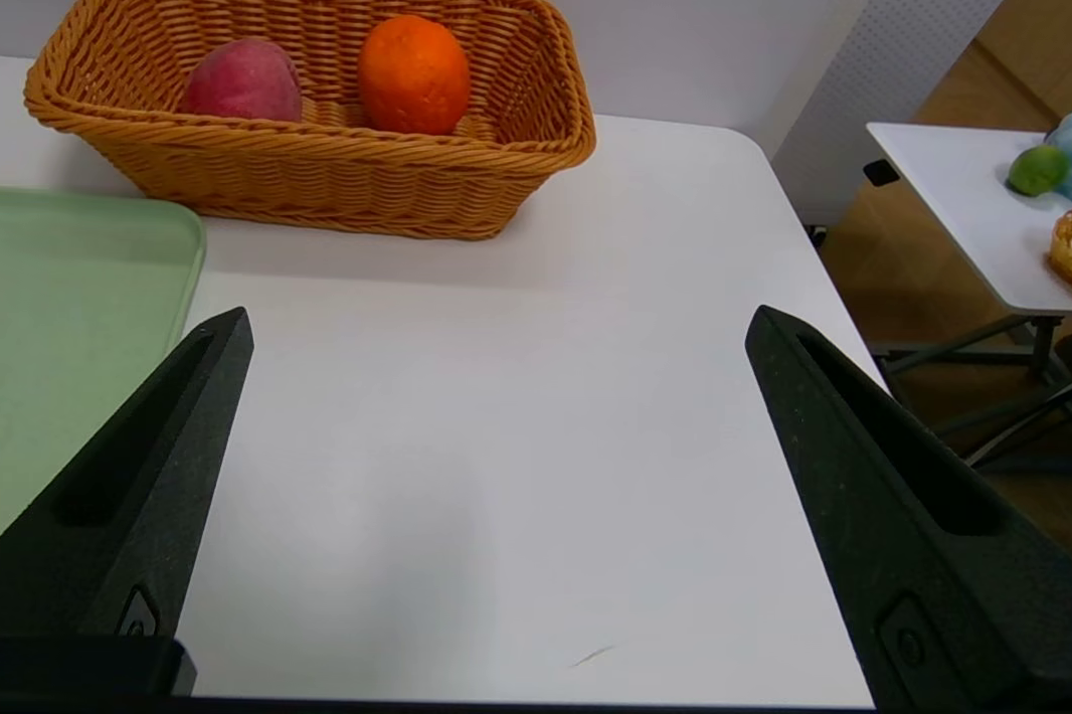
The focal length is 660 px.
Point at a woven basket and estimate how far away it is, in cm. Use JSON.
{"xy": [321, 172], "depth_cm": 35.5}
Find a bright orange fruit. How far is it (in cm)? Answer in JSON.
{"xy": [415, 71], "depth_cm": 39.4}
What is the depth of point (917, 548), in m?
0.080
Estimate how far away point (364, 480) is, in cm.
30.4
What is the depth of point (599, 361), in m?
0.368
